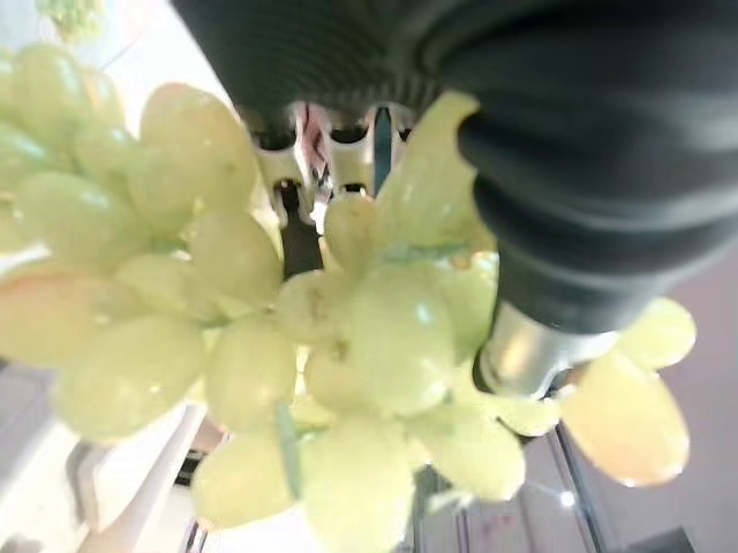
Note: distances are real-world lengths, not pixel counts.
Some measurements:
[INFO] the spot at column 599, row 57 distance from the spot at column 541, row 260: 25 mm
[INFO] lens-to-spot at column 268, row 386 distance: 93 mm
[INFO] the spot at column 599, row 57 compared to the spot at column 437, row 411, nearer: The spot at column 599, row 57
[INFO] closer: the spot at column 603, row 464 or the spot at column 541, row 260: The spot at column 541, row 260
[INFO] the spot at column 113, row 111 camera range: 105 mm
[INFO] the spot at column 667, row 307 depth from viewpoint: 119 mm
